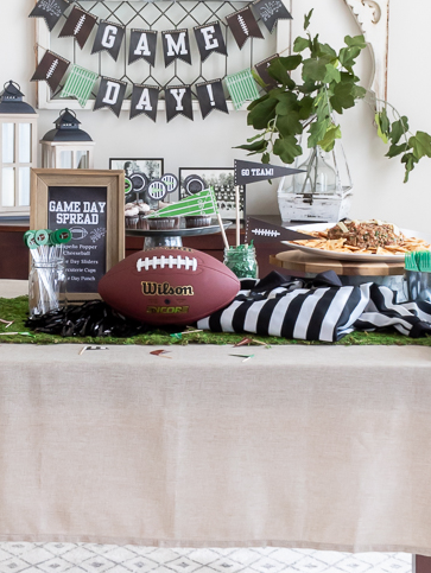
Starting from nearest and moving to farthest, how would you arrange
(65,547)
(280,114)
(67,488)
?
1. (67,488)
2. (65,547)
3. (280,114)

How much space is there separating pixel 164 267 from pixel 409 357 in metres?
0.45

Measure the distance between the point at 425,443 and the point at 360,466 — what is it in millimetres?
113

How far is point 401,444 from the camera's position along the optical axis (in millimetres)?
1429

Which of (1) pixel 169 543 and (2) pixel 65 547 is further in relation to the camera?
(2) pixel 65 547

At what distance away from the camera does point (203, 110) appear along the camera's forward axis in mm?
3544

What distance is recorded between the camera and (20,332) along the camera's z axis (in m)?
1.54

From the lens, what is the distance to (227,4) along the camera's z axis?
11.4ft

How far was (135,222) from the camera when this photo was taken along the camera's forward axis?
3.18 meters

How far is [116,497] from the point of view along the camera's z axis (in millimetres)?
1432

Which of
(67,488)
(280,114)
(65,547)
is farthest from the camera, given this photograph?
(280,114)

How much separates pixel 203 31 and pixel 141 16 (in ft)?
0.89

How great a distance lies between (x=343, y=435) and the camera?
1420mm

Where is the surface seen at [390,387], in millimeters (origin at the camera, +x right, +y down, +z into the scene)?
(282, 161, 1409)

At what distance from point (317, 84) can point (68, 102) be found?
42.0 inches

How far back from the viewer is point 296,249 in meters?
2.21

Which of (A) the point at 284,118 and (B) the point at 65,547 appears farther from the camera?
(A) the point at 284,118

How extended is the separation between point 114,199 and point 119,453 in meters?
0.51

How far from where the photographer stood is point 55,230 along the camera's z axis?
1633mm

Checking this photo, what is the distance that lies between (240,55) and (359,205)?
2.70 feet

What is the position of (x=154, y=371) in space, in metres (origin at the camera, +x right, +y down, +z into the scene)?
(-0.10, 0.14, 1.40)

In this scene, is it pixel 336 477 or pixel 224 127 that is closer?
pixel 336 477

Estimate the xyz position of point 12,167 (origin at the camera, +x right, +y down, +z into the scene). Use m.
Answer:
(-0.81, -0.47, 3.30)
